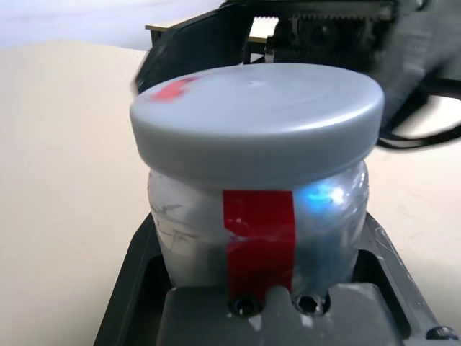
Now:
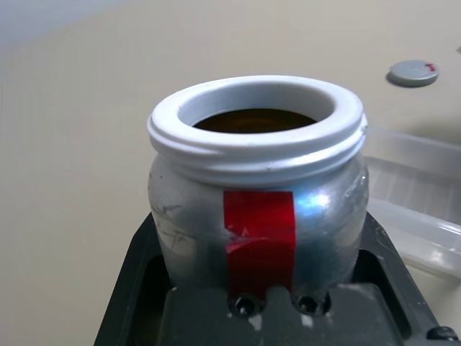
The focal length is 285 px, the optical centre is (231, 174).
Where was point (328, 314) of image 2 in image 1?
on the gripper
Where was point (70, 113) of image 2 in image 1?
out of view
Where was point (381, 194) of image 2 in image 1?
hidden
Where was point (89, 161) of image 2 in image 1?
out of view
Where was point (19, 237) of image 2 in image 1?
out of view
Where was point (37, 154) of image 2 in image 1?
out of view
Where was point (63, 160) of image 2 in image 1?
out of view
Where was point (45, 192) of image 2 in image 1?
out of view
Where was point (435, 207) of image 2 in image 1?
hidden
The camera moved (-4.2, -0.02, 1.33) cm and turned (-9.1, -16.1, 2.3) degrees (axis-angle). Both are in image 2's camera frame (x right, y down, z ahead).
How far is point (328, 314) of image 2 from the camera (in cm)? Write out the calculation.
Match in image 1: it moves with the camera, so can't triangulate
Estimated depth: about 5.6 cm
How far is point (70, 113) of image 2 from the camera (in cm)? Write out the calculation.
Match in image 1: out of view, so can't triangulate
Estimated depth: about 39.8 cm
